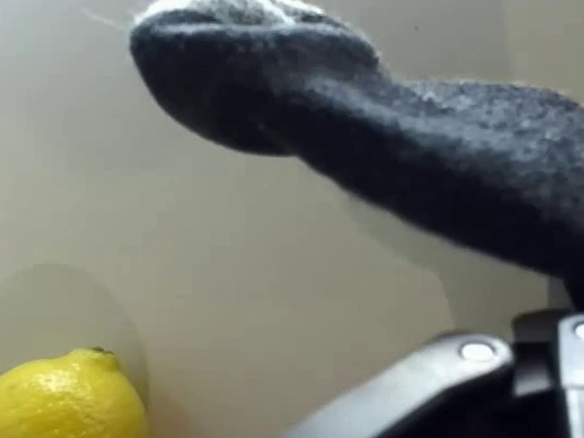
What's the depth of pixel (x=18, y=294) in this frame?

Somewhere near 0.358 m.

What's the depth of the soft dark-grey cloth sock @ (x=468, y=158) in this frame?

Somewhere near 0.133 m.

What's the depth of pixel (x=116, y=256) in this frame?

Somewhere near 0.352 m.

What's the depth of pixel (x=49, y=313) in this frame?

Somewhere near 0.354 m.

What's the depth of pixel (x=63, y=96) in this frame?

Somewhere near 0.365 m.

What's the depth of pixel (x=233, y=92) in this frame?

Somewhere near 0.149 m.

